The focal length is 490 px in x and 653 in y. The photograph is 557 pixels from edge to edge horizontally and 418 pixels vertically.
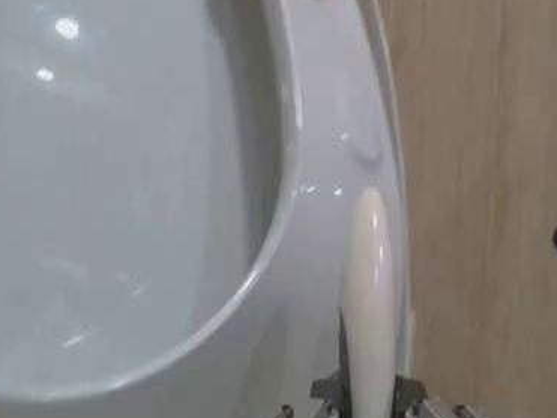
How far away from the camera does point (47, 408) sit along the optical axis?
0.558 ft

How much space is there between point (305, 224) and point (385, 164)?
7.3 centimetres

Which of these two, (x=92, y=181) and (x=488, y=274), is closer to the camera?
(x=92, y=181)

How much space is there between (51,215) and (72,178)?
0.02 m

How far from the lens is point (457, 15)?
685mm

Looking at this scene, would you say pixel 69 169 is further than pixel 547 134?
No

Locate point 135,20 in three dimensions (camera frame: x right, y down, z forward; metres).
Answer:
(-0.074, -0.075, 0.276)

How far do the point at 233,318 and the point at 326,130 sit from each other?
89 millimetres

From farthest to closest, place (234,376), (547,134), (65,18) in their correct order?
1. (547,134)
2. (65,18)
3. (234,376)

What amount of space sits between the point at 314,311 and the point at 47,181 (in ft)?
0.42

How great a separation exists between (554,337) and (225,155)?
38.0 cm

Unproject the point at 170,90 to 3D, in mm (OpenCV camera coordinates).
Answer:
(-58, -48, 280)

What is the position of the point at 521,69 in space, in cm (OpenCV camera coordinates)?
(29.9, -12.9, 56.9)

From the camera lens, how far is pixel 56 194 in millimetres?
233

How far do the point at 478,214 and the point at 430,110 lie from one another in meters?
0.15

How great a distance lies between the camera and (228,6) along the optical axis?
0.31 meters

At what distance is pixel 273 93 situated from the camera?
291 millimetres

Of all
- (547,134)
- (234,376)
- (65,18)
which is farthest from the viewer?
(547,134)

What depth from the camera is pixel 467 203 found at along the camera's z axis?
0.58 metres

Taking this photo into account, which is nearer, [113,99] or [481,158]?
[113,99]

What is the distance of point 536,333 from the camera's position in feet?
1.57

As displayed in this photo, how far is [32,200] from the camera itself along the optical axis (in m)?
0.23

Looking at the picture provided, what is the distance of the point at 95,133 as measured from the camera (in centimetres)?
24.9
